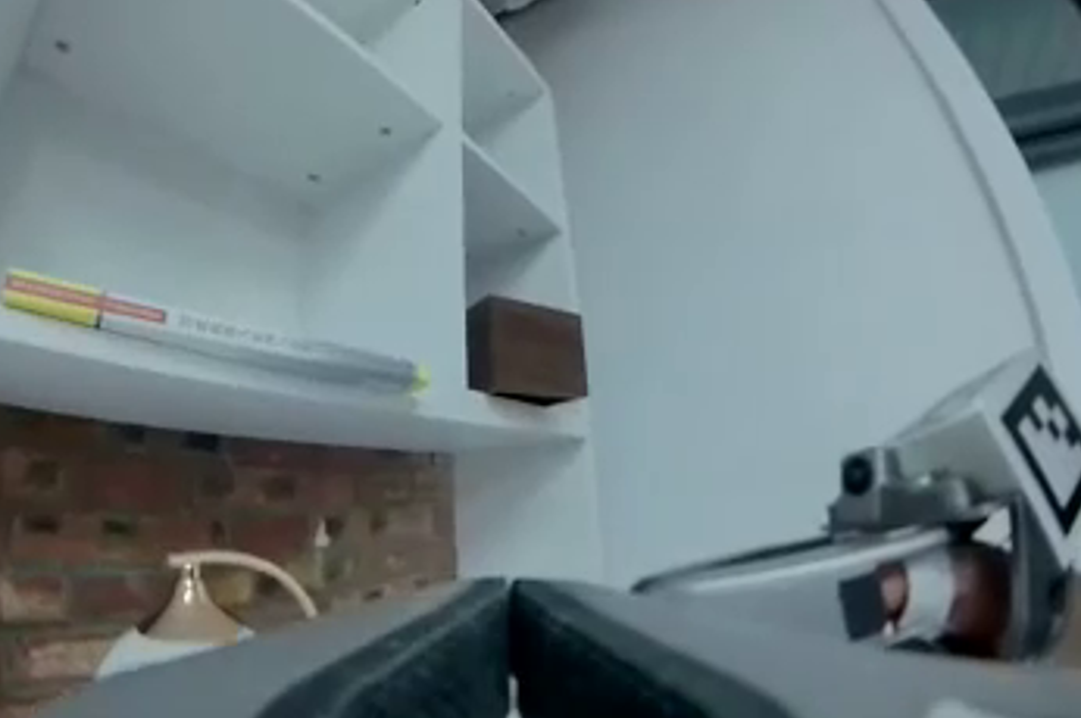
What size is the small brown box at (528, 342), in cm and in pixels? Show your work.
Real size ≈ 10.0 cm
Edge pixels: (528, 304), (528, 401)
Size in the image = 401 - 304 = 97 px
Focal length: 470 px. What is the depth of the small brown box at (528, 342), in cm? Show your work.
Depth = focal length × real size / size in the image = 470 × 10.0 / 97 = 48.5 cm
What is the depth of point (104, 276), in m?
0.381
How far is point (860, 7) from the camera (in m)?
0.816
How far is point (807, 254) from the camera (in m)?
0.800
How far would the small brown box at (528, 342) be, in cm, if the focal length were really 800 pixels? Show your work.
Depth = focal length × real size / size in the image = 800 × 10.0 / 97 = 82.5 cm
